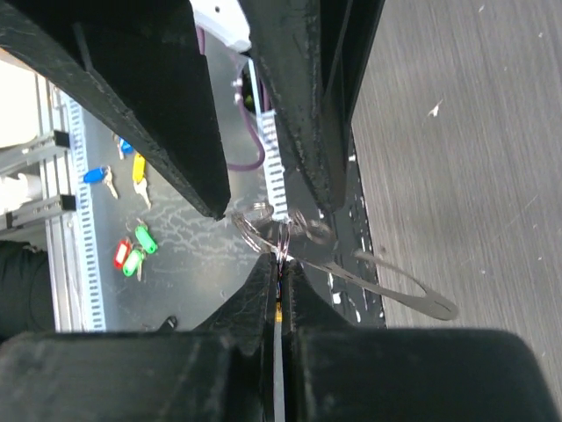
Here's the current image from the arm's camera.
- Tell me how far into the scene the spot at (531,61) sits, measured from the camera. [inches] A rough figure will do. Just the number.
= 16
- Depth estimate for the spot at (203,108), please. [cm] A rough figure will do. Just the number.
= 13
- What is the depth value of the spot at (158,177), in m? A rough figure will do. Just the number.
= 0.60
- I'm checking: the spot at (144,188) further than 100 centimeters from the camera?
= no
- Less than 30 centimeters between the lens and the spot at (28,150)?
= no
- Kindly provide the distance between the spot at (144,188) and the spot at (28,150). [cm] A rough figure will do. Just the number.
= 27
